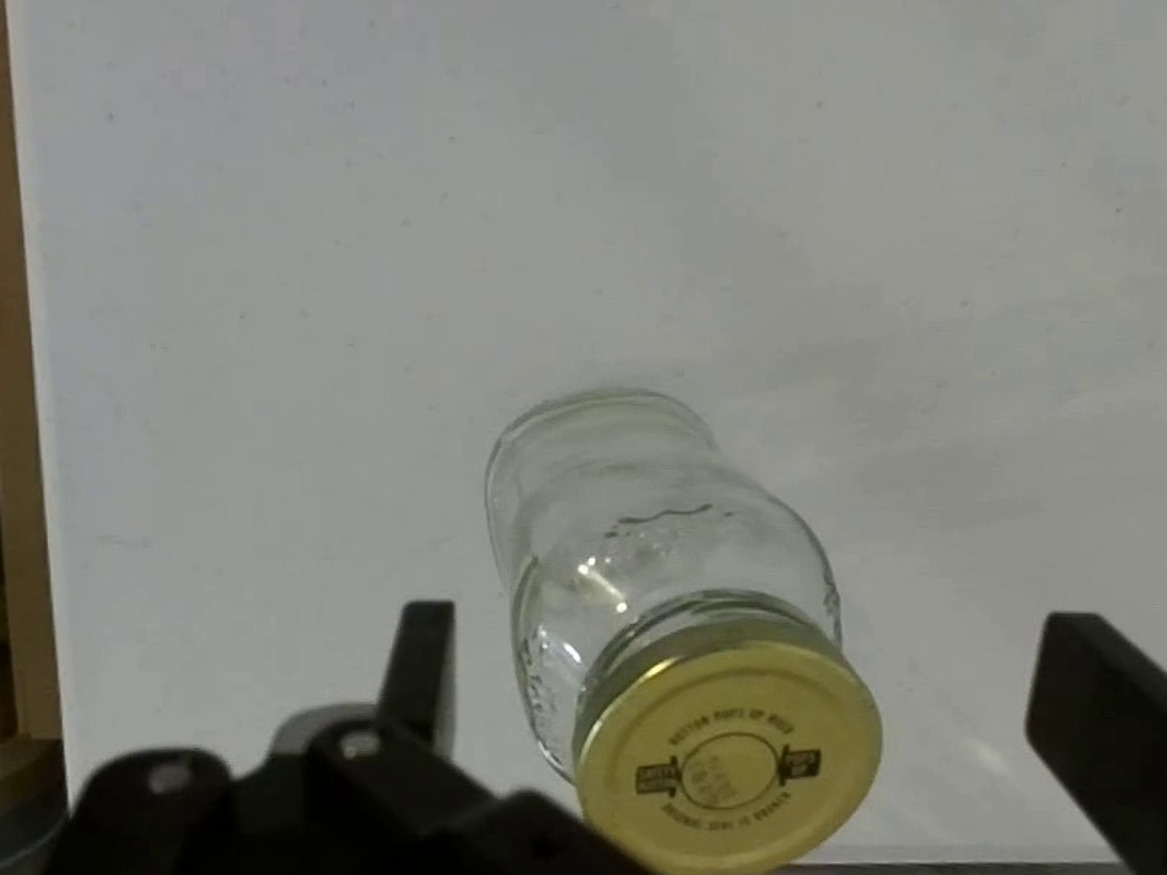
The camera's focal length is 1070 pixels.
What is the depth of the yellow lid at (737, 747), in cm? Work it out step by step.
Real span ≈ 6.4 cm
Edges: (577, 769), (881, 729)
Span in the image = √((881 - 577)² + (769 - 729)²) = 307 px
Distance = focal length × real span / span in the image = 1070 × 6.4 / 307 = 22.3 cm
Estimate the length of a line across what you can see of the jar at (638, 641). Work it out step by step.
Real span ≈ 7.8 cm
Edges: (519, 681), (832, 578)
Span in the image = √((832 - 519)² + (681 - 578)²) = 330 px
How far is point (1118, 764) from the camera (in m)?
0.137
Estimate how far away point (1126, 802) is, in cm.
13.5
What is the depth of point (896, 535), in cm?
40.7
